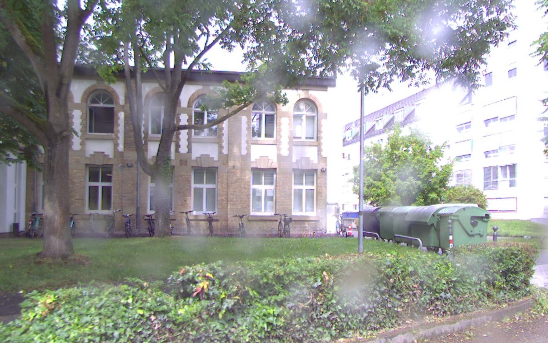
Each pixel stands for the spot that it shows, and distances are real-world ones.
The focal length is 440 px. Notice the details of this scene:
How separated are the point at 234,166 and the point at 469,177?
34.8 m

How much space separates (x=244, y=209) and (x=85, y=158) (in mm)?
7914

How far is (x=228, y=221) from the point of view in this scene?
2165 cm

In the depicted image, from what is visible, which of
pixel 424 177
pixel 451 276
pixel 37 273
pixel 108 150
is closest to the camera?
pixel 451 276

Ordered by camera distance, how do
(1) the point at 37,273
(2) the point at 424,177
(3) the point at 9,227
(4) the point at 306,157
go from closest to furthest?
(1) the point at 37,273, (3) the point at 9,227, (4) the point at 306,157, (2) the point at 424,177

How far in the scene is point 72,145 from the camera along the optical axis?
20793 millimetres

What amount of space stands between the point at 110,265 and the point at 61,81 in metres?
3.52

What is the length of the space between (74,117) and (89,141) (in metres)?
1.28

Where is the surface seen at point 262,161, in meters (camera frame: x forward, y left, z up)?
(22.14, 0.59, 0.47)

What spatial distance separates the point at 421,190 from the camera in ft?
120

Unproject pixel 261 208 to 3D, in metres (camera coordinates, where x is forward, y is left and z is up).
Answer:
(22.31, 0.65, -1.78)

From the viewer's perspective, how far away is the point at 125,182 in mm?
20965

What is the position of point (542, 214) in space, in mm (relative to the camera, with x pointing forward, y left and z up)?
(40904, -24340, -3831)

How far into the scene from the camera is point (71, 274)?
22.9 feet

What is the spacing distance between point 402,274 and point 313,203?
17.9m

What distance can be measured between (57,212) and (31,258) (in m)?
0.96

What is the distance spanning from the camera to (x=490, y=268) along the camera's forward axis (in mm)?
6162

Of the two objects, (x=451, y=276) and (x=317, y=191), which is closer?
(x=451, y=276)

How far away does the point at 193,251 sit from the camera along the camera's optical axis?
10791 mm

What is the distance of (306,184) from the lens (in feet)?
74.6

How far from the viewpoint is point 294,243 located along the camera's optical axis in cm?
1248

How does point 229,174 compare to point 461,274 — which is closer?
point 461,274
